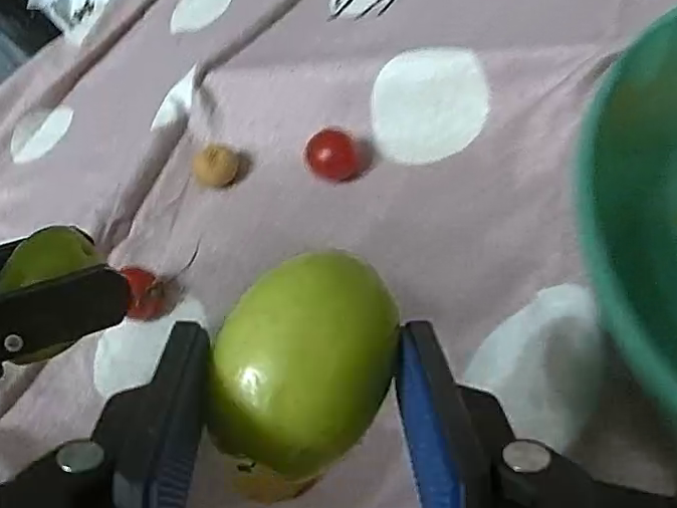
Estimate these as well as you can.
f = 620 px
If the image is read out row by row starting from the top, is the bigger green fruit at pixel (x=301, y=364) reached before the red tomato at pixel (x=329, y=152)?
no
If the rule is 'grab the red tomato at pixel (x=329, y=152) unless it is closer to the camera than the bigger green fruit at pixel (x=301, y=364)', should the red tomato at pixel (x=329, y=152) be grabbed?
yes
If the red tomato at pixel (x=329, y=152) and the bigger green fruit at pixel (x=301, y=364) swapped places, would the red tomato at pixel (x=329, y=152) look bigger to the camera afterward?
yes
